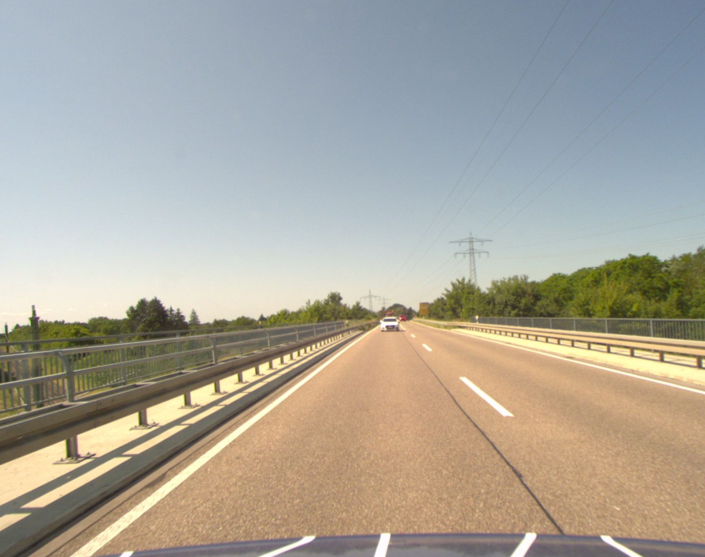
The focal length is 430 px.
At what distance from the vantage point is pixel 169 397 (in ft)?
20.4

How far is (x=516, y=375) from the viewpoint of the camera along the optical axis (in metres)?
10.1

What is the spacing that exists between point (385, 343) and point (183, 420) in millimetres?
17426

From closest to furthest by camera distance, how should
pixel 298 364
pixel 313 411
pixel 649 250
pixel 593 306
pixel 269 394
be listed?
pixel 313 411 < pixel 269 394 < pixel 298 364 < pixel 593 306 < pixel 649 250

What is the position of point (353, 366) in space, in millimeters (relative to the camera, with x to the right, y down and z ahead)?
(75, 2956, 14219)

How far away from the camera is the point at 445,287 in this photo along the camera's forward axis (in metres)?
74.0

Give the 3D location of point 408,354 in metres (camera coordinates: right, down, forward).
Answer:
(2.25, 3.00, 16.63)

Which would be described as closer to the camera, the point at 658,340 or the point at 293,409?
the point at 293,409

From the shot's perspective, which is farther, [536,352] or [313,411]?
[536,352]

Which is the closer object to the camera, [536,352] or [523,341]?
[536,352]

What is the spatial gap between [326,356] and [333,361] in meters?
1.40

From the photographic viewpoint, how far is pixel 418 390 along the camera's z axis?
8803 mm

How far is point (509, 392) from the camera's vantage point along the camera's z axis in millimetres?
8075

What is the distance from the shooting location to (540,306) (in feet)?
165

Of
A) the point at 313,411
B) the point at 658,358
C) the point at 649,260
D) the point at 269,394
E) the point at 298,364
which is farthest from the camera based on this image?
the point at 649,260

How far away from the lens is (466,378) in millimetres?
10009

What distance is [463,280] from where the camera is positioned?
72.5m

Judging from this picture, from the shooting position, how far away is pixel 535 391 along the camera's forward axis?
813 cm

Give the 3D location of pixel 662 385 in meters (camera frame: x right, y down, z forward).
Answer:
(6.29, 2.16, 8.07)

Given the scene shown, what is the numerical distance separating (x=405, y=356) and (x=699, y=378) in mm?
9200

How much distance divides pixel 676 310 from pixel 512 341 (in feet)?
94.8

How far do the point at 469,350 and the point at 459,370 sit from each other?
6.12 metres

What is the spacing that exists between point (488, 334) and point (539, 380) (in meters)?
16.7
